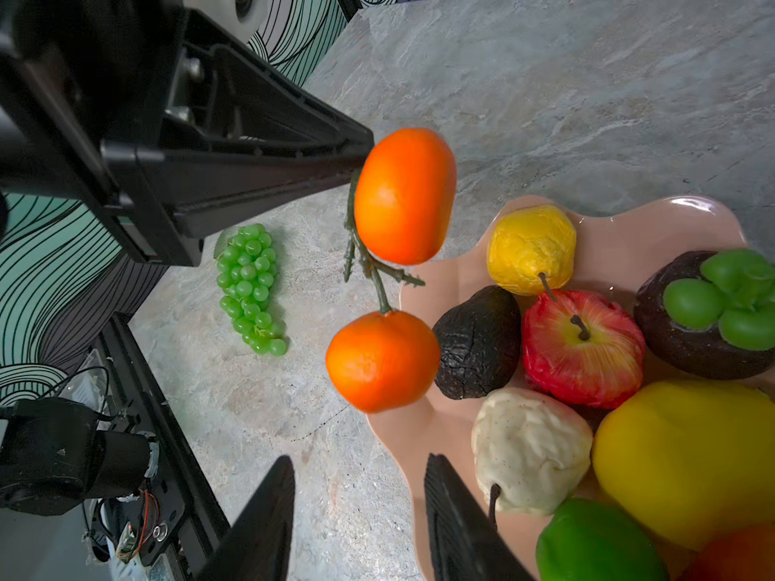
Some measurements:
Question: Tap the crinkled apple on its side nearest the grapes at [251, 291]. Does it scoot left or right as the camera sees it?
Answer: right

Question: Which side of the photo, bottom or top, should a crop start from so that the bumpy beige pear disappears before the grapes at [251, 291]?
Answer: bottom

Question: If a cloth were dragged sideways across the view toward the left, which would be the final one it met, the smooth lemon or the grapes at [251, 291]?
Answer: the grapes

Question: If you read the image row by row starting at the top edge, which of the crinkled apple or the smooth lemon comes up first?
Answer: the crinkled apple

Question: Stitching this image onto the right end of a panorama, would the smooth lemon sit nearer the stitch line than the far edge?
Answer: no

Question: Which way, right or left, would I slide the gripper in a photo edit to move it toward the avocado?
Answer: right

